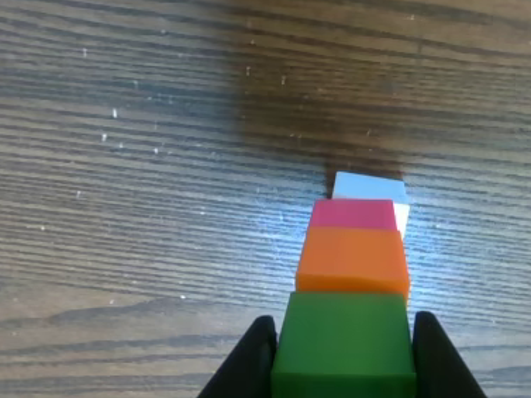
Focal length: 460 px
The horizontal and vertical correction to target the pink cube seen at (357, 215) is 0.6 cm right and 0.7 cm up.
The orange cube seen at (354, 260) is located 2.1 cm from the end effector's fingertips.
The gap between the jaw tips and the green cube seen at (345, 366) is about 1.7 cm.
Looking down the gripper's axis, the fingertips are behind the pink cube seen at (357, 215) by 4.4 cm.
